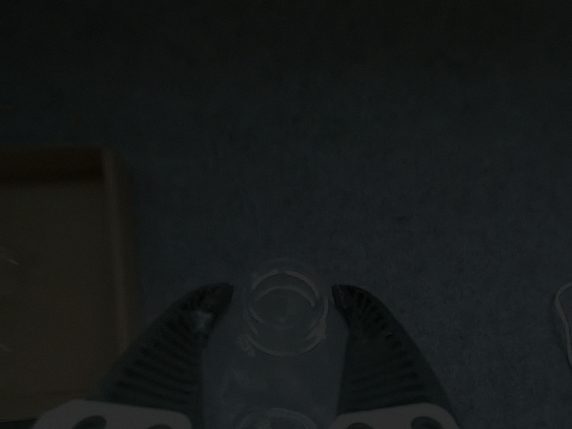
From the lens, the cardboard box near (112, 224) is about 24.2 centimetres away.
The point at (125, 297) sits 23.9 centimetres from the camera.
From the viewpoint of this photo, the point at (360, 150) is 31.1 centimetres away.
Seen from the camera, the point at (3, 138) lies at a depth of 28.6 centimetres.
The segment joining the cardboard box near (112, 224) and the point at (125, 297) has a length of 4.4 centimetres.
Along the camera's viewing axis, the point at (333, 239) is 29.9 centimetres out.
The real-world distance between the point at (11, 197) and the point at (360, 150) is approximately 25.2 centimetres.
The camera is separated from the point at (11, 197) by 28.1 centimetres.
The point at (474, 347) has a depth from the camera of 29.6 centimetres.
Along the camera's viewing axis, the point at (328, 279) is 29.4 centimetres out.
